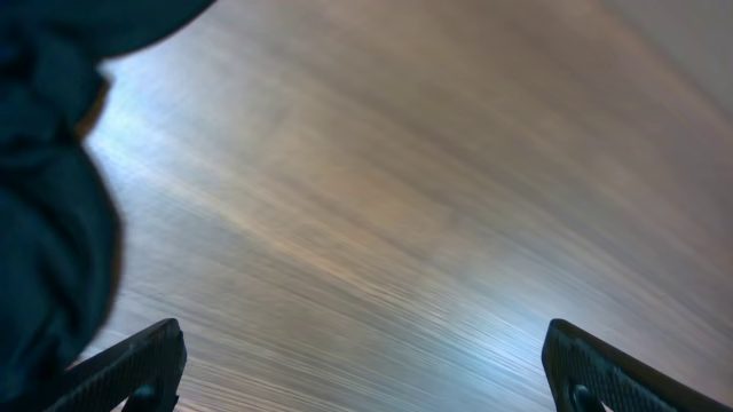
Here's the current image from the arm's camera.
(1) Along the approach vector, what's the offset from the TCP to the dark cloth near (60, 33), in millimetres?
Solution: Around 184 mm.
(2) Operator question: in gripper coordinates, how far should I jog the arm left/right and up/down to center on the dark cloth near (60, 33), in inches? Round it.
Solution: Left by 8 in / up by 3 in.
